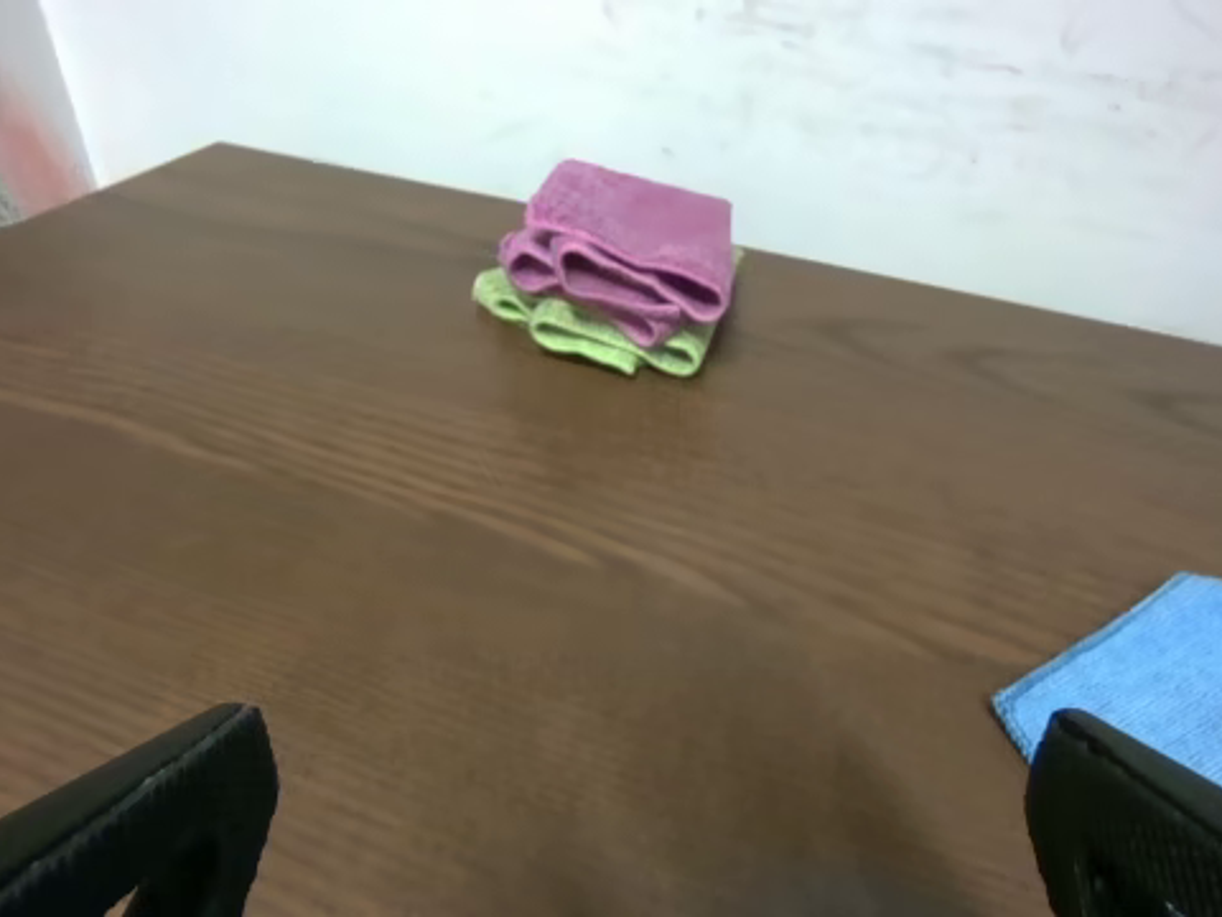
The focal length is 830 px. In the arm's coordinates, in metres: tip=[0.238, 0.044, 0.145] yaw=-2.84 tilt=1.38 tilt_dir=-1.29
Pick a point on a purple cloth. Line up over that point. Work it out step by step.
Purple cloth: at (625, 245)
Going straight down, the gripper lands: below the picture
Offset right in the picture ≈ -0.003 m
Offset up in the picture ≈ 0.351 m
Picture right, in the arm's axes = (cos(yaw), sin(yaw)) = (cos(-2.84), sin(-2.84)) = (-0.955, -0.297)
Picture up, in the arm's axes = (-sin(yaw), cos(yaw)) = (0.297, -0.955)
Move = offset right × picture right + offset up × picture up = -0.003 × (-0.955, -0.297) + 0.351 × (0.297, -0.955) = (0.107, -0.334) m
Goal = tip + move = (0.238, 0.044) + (0.107, -0.334) = (0.345, -0.290) m
Distance to move = √(0.107² + (-0.334)²) = 0.351 m
Lined up before the move (within 0.02 m)? 0.351 ≥ 0.02, so no
